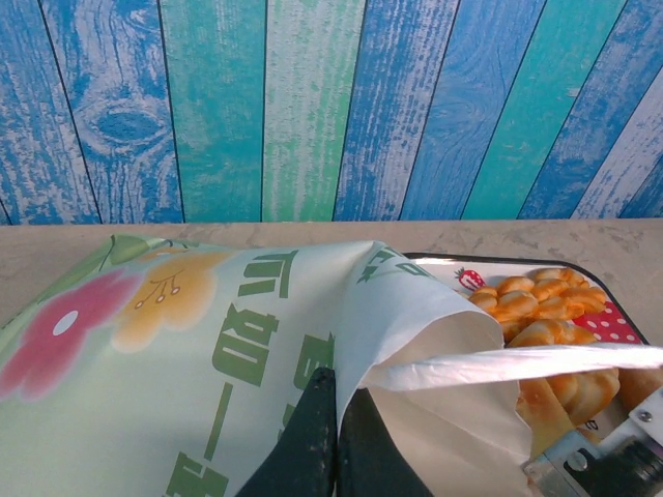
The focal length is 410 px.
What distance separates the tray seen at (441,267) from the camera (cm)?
about 47 cm

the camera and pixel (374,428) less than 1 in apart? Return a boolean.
false

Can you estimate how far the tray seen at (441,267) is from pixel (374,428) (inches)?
about 17 in

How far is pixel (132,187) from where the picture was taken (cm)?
about 46 cm

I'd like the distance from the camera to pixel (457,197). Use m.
about 0.56 m

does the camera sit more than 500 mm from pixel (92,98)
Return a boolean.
false

